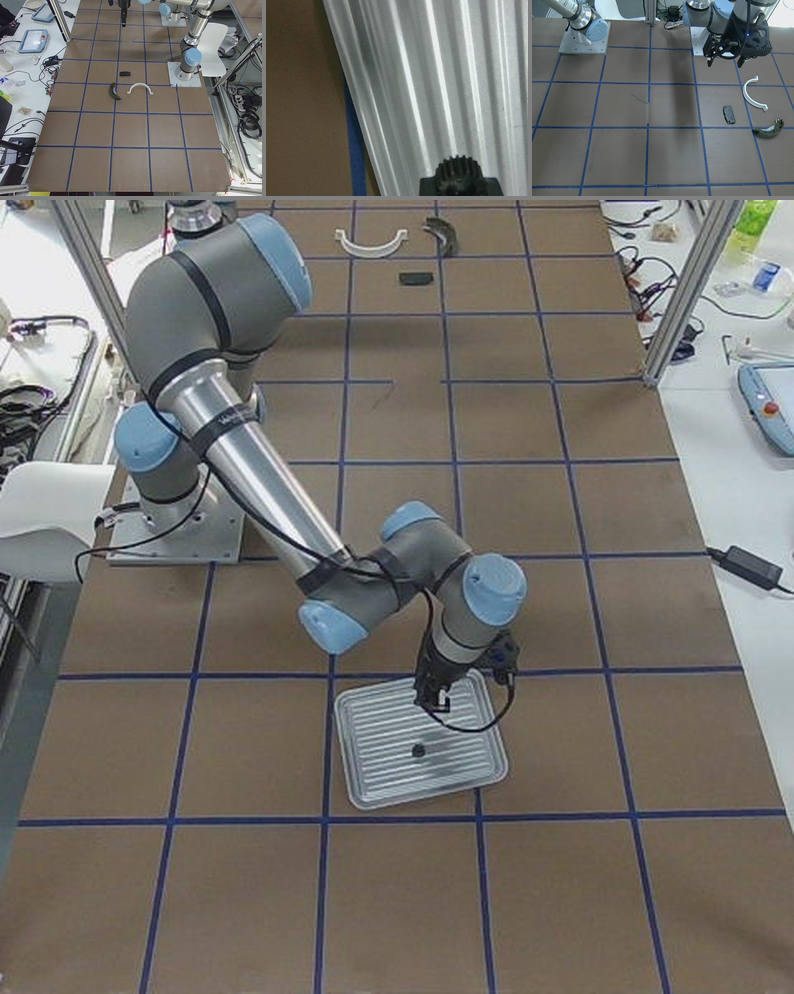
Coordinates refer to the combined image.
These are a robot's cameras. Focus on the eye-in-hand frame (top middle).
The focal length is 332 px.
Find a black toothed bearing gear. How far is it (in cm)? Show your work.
Location: (458, 177)
Edges: (435, 185), (483, 178)
Span in the image = sqrt((483 - 435)^2 + (185 - 178)^2) = 49 px
Actual span: about 2.1 cm
Distance = focal length * actual span / span in the image = 332 * 2.1 / 49 = 14.2 cm
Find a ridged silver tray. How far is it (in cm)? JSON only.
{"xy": [419, 50], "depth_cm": 19.8}
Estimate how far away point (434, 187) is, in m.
0.139
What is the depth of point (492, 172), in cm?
23.6
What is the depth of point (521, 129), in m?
0.225
